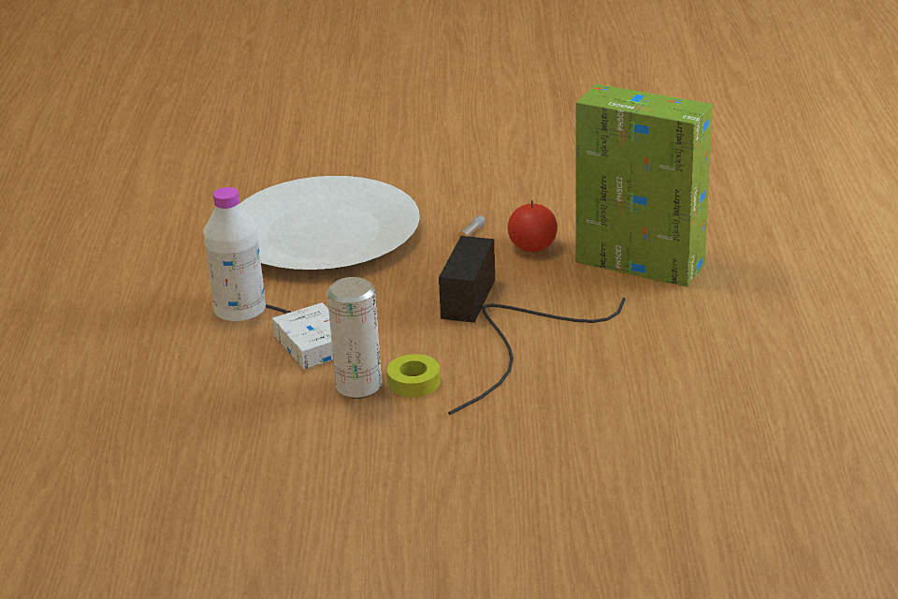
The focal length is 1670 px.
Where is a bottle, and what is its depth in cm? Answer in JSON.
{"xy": [233, 259], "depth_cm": 201.1}
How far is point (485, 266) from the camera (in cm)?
205.1
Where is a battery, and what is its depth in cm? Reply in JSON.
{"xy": [472, 226], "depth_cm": 221.0}
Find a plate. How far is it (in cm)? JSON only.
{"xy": [329, 221], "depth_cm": 225.7}
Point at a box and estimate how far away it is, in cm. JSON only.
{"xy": [306, 334], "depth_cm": 197.4}
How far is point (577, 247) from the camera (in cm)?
213.2
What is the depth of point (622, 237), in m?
2.091
